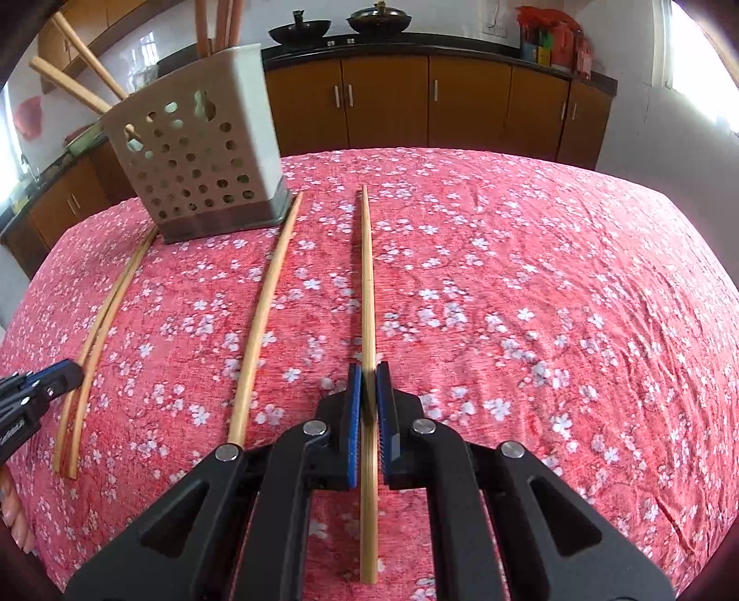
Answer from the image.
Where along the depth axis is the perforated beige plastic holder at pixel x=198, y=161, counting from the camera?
around 163 mm
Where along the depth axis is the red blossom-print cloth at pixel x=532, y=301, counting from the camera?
around 155 mm
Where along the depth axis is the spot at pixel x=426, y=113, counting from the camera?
around 1103 mm
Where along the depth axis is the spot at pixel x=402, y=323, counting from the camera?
around 151 mm
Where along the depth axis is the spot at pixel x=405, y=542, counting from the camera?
around 82 mm
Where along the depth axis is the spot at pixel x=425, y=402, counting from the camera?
around 122 mm
